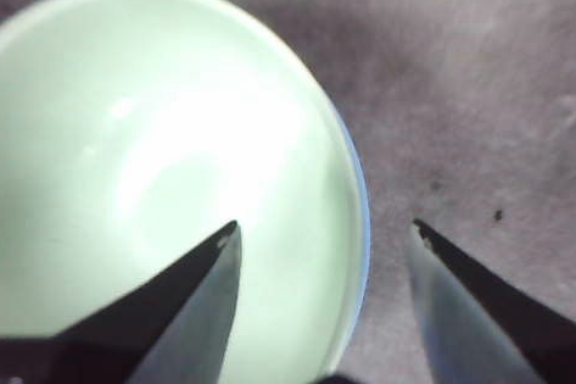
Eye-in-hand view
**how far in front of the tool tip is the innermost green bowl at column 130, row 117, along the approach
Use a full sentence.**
The approach depth from the fingertips to the innermost green bowl at column 130, row 117 is about 7.9 centimeters.

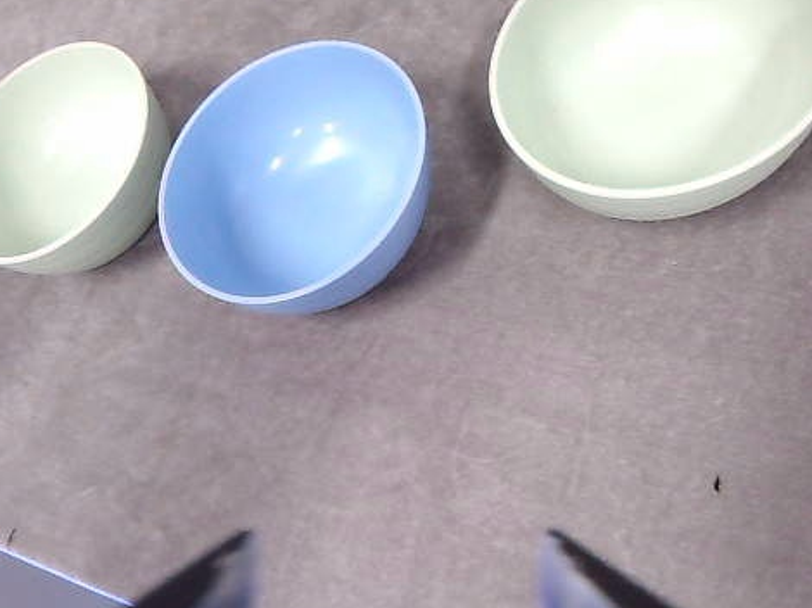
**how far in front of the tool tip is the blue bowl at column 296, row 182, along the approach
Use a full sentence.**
The approach depth from the fingertips to the blue bowl at column 296, row 182 is about 31.5 centimeters.

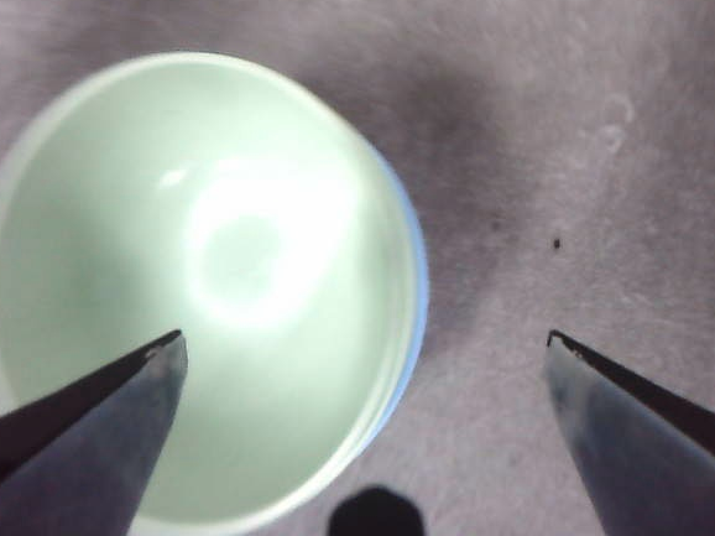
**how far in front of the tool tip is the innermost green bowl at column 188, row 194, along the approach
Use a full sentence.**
The approach depth from the fingertips to the innermost green bowl at column 188, row 194 is about 10.9 centimeters.

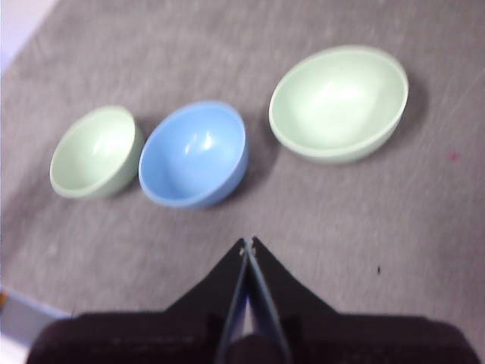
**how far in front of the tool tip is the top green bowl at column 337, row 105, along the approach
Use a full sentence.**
The approach depth from the fingertips to the top green bowl at column 337, row 105 is about 29.1 centimeters.

